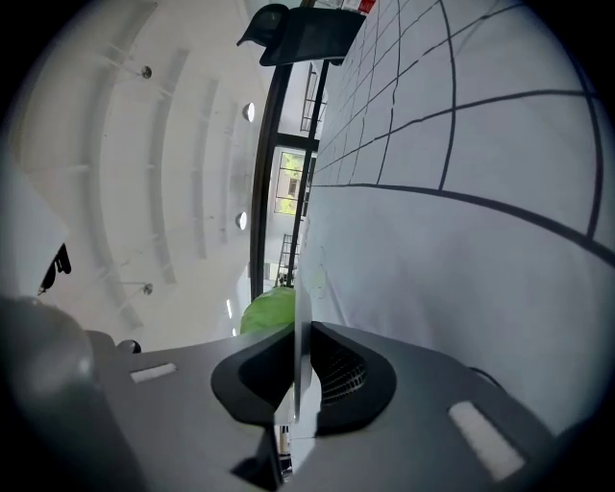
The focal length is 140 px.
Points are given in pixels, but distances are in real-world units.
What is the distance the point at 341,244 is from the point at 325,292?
9.1 centimetres

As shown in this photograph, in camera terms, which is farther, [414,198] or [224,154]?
[224,154]

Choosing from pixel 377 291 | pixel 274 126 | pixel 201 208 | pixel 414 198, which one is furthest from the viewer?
pixel 201 208

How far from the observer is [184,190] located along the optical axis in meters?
2.766

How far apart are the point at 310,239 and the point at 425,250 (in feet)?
1.298

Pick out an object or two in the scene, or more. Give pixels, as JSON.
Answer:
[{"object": "vegetable", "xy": [269, 310]}]

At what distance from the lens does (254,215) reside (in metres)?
0.698

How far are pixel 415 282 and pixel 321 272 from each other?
0.216 metres

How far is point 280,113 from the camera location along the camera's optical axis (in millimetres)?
538

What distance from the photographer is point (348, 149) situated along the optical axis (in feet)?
0.693

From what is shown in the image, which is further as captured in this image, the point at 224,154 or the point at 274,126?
the point at 224,154

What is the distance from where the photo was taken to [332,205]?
10.97 inches

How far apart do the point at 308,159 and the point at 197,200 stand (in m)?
4.071

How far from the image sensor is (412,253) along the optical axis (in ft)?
0.260

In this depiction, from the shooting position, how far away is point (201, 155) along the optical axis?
9.461ft

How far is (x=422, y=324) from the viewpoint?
6.2 cm

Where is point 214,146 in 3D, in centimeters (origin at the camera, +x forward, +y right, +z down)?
(320.6, -267.9, -286.9)

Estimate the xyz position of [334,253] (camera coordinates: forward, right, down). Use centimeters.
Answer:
(22.6, 4.0, 0.9)
